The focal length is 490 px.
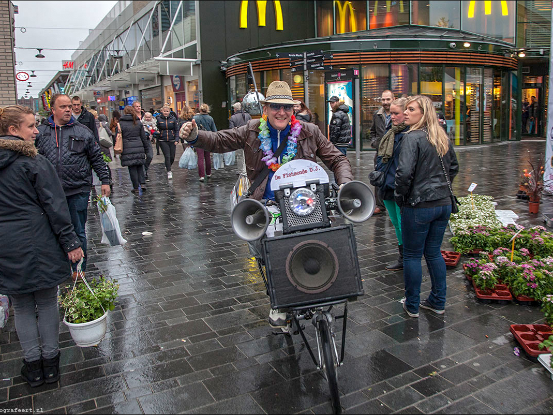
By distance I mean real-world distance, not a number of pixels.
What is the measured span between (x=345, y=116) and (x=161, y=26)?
2265 cm

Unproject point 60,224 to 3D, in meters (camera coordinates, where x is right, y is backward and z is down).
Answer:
(-1.54, -3.46, 0.12)

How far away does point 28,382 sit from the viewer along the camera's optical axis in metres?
3.50

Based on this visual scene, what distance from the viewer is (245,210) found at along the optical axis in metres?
3.31

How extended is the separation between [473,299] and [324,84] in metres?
14.9

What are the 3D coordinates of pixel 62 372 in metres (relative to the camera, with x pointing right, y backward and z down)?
(-1.61, -3.66, 1.24)

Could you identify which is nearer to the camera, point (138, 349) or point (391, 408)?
point (391, 408)

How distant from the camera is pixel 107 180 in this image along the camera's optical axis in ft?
18.2

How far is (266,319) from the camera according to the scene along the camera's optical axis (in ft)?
14.8

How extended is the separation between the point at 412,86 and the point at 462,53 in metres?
2.48

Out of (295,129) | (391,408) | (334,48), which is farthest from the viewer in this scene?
(334,48)

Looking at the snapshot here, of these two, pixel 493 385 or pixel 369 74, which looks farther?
pixel 369 74

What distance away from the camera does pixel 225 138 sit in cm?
403

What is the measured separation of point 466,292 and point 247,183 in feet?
8.45

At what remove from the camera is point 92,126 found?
751cm

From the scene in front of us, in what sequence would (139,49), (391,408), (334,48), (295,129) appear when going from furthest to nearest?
(139,49)
(334,48)
(295,129)
(391,408)

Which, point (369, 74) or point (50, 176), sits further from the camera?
point (369, 74)

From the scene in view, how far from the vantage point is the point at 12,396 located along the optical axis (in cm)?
335

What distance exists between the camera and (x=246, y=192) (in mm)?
4030

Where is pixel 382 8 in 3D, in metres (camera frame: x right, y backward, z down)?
(4.69, -21.90, -8.83)

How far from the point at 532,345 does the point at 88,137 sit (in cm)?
464

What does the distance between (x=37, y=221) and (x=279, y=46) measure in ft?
57.7

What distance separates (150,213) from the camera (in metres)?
9.22
